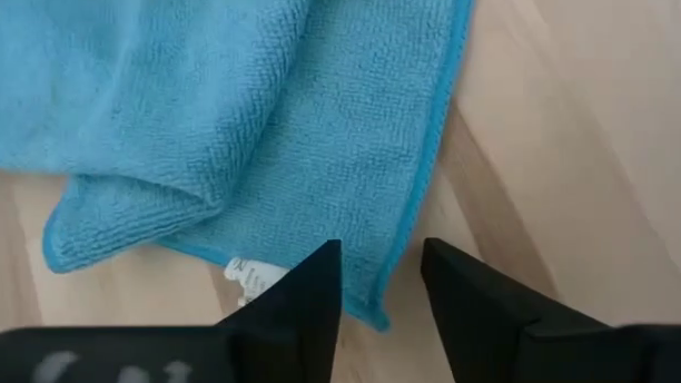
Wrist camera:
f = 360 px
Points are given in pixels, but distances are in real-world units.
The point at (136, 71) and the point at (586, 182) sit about 14.7 centimeters from each other.
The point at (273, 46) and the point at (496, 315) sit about 9.3 centimeters from each other.
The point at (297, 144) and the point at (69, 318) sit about 12.2 centimeters from each other.
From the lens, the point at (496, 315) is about 6.3 centimeters away.
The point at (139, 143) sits 11.8 centimeters from the camera.
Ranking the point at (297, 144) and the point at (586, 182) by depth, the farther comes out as the point at (297, 144).
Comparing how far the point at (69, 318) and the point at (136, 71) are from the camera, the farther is the point at (69, 318).
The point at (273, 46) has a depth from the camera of 10.9 centimeters.
